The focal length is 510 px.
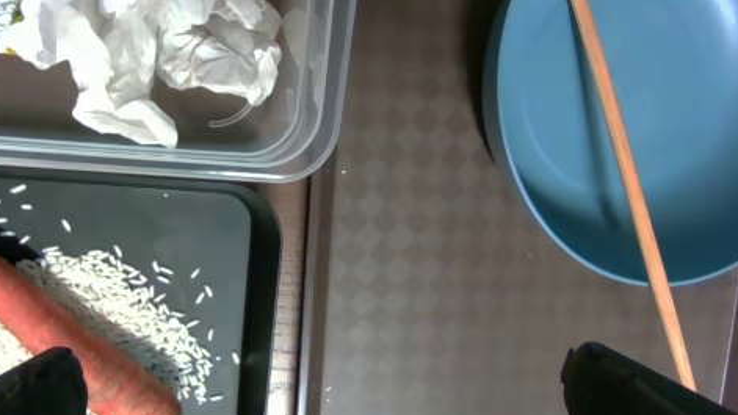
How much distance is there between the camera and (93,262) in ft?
0.751

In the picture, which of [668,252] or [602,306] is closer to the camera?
[668,252]

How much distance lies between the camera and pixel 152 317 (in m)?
0.241

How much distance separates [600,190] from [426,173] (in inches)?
4.25

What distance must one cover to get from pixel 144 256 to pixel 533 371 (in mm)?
230

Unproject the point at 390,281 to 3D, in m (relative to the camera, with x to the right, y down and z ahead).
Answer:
(0.011, 0.039, 0.277)

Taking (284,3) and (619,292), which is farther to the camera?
(619,292)

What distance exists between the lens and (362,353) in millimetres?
278

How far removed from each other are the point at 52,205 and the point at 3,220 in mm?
22

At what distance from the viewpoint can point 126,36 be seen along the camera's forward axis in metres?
0.172

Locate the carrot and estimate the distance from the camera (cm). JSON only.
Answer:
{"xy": [50, 326], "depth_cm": 20.9}

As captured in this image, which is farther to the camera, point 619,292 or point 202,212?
point 619,292

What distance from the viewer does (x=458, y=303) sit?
11.45 inches

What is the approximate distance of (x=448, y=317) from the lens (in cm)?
29.0

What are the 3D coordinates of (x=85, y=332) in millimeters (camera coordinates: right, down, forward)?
(-129, 57, 220)

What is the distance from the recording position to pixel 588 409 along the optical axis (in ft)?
0.297

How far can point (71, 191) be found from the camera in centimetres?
22.2

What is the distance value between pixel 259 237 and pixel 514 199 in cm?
14.2
